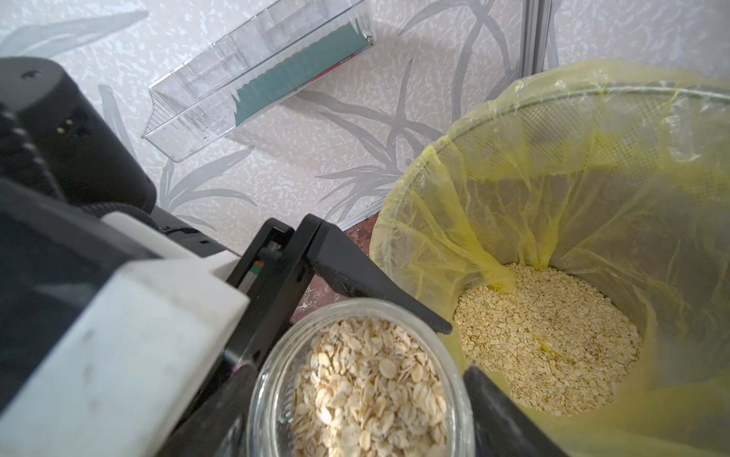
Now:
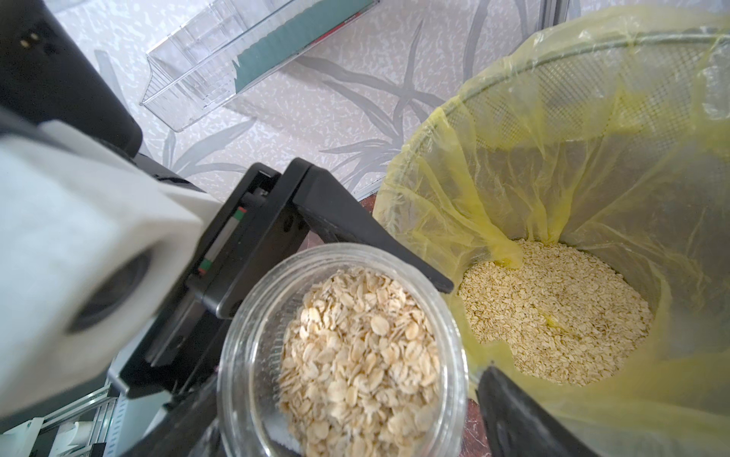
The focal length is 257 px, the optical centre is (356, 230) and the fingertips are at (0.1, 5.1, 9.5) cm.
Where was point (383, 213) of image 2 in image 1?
[379, 247]
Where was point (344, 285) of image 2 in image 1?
[351, 329]
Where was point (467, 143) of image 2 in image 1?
[457, 177]
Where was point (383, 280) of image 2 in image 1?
[387, 324]
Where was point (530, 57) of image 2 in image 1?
[512, 101]
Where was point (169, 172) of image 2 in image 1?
[178, 220]
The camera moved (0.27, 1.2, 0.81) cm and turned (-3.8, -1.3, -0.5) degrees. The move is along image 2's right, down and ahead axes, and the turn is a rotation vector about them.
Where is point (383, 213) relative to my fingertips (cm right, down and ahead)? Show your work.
Same point in image 1: (379, 247)
Lens distortion: small, but non-square pixels can throw off triangulation
Estimated depth ≈ 20.6 cm
Right of the camera ≈ 2.1 cm
Down from the camera ≈ -1.2 cm
Offset = (right, down, depth) − fingertips = (2.1, -1.2, 20.6) − (0.1, 5.1, 9.5) = (2.0, -6.3, 11.1) cm
Would closing now pinch that exact spot? no
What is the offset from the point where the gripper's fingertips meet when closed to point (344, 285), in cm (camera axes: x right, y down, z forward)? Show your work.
Same point in image 1: (351, 329)
Lens distortion: small, but non-square pixels can throw off triangulation
Estimated depth ≈ 10.8 cm
Right of the camera = (x − centre x) × depth / focal length = (344 − 356) × 10.8 / 257 = -0.5 cm
Down from the camera = (y − centre y) × depth / focal length = (285 − 230) × 10.8 / 257 = 2.3 cm
Offset = (right, down, depth) − fingertips = (-0.5, 2.3, 10.8) − (0.1, 5.1, 9.5) = (-0.6, -2.8, 1.3) cm
Would closing now pinch that exact spot? no
